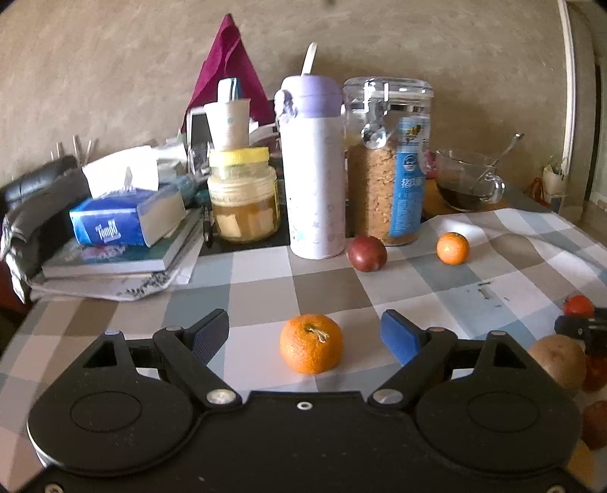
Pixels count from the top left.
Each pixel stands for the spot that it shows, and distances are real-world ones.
Query: Distance from the point at column 422, row 341 to the point at column 296, row 325? A rough figure will do. Say it as you would aloud.
Result: ten centimetres
Query: What's the front-to-back distance from the point at column 422, row 341 to the point at column 296, row 325, relative to the camera? A rough figure will do. Say it as you would aloud.
Result: eight centimetres
Query: Compute the depth of the point at column 396, row 58 in camera coordinates. A rough figure will do. Say it as you would aloud.
Result: one hundred eighteen centimetres
Query: Depth ordering question: the point at column 209, row 62 in front of the point at column 470, row 106 relative to the camera?
Result: yes
Query: Find the difference in distance from the camera, the point at column 511, row 133 versus the point at column 154, row 60. A rough figure will do. Say it as you would aloud.
Result: forty centimetres
Query: Measure the straight-line distance from the point at column 209, row 62 to the point at column 396, row 58. A rough figure will do. Say it as you would aloud.
Result: one hundred six centimetres
